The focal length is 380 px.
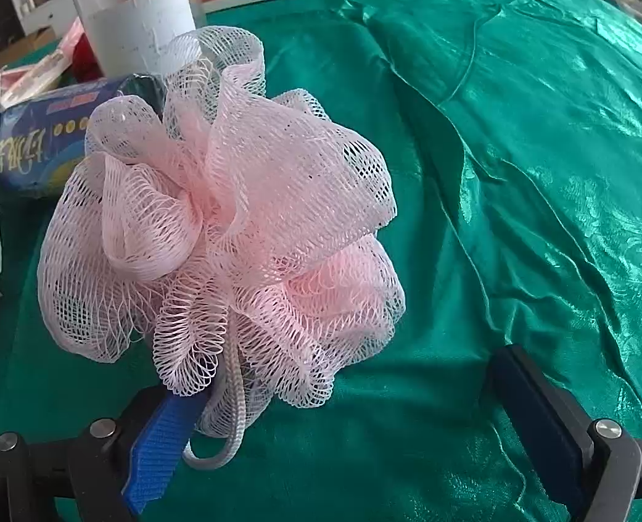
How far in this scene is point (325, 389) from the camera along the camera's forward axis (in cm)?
8.7

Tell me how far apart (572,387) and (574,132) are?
0.15 meters

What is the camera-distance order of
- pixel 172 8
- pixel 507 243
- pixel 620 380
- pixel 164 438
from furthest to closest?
pixel 172 8 → pixel 507 243 → pixel 620 380 → pixel 164 438

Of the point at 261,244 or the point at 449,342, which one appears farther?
the point at 449,342

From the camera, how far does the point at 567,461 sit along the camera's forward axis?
0.197 ft

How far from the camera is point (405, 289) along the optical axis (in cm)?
13.1

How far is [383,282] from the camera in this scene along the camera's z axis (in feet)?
0.31

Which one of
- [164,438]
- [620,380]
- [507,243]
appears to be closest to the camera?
[164,438]

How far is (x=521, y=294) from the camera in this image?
0.12 m

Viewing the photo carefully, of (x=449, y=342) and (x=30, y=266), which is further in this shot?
(x=30, y=266)

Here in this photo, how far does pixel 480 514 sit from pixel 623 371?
0.236ft

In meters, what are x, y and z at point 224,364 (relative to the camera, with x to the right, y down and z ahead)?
(-0.025, 0.026, 0.092)

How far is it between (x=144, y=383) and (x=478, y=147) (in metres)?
0.18

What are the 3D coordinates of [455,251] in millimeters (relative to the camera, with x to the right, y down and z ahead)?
(50, -3, 135)

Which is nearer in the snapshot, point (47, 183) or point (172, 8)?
point (47, 183)

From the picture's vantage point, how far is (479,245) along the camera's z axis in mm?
137

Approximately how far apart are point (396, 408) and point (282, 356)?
0.04m

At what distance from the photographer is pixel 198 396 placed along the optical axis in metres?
0.10

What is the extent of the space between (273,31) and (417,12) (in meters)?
0.13

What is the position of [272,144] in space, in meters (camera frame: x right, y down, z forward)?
(-0.011, -0.026, 0.084)

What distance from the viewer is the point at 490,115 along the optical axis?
0.609 ft

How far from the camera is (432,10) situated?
286 millimetres

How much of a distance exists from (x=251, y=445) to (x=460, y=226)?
109mm
